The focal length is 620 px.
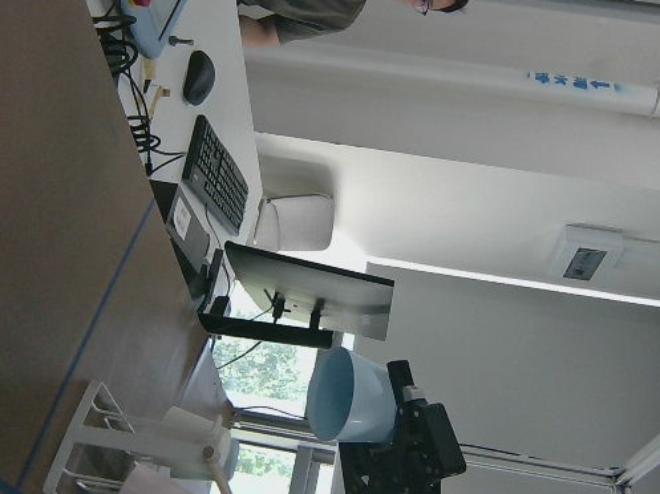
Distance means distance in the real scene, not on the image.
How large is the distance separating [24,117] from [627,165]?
233.0 centimetres

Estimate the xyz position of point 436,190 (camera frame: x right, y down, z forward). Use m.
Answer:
(0.449, -0.239, 2.593)

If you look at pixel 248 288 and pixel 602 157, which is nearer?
pixel 248 288

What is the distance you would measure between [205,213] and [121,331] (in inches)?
23.92

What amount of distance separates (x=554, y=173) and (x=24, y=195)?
2.152 meters

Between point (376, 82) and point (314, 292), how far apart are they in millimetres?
1598

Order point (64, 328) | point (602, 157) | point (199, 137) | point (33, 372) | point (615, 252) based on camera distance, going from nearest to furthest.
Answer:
1. point (33, 372)
2. point (64, 328)
3. point (199, 137)
4. point (602, 157)
5. point (615, 252)

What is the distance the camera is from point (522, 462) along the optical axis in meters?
1.402

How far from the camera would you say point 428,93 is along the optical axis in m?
2.574

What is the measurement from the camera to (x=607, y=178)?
235.8cm

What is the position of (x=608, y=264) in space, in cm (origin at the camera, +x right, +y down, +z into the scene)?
(121.9, 7.9, 266.3)

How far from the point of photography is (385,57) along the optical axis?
8.288 feet

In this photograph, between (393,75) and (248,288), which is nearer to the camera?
(248,288)

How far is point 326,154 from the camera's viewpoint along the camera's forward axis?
2549 mm

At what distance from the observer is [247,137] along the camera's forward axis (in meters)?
1.666

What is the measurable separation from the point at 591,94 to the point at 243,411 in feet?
6.072

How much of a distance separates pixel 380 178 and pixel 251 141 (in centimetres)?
99.3

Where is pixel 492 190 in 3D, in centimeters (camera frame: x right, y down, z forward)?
(66.8, -23.3, 252.2)

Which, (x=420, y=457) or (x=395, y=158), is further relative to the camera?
(x=395, y=158)

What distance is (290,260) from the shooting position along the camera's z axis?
1.108 m

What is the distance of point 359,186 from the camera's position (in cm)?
267.4

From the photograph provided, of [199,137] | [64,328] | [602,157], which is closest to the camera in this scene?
[64,328]

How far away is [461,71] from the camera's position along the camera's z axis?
8.150 ft
